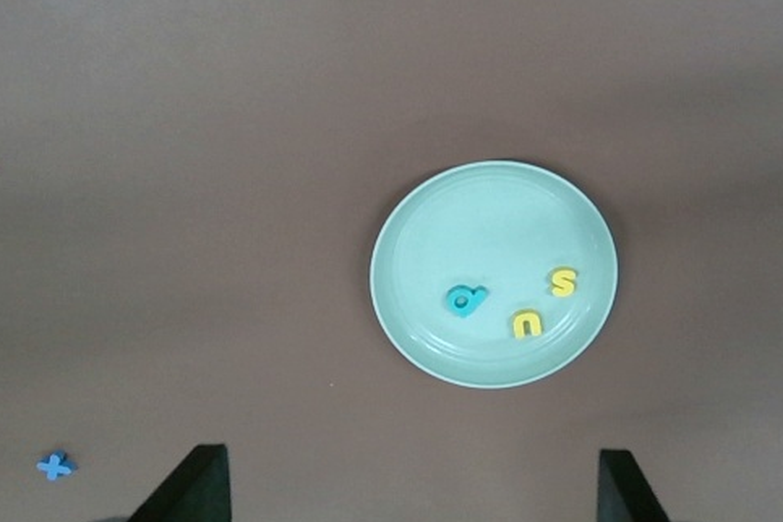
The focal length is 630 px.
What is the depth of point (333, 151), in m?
0.490
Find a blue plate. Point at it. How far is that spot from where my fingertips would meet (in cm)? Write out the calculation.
Where the fingertips would meet: at (419, 462), depth ≈ 16.4 cm
Blue plate: at (495, 256), depth ≈ 52.0 cm
Ahead = object depth − fingertip depth = 52.0 − 16.4 = 35.6 cm
Right of the fingertips ≈ 3.9 cm
Down from the fingertips ≈ -4.1 cm
Distance = √(ahead² + right² + down²) = √(35.6² + 3.9² + (-4.1)²) = 36.0 cm
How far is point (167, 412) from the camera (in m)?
0.568
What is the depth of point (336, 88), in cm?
47.3
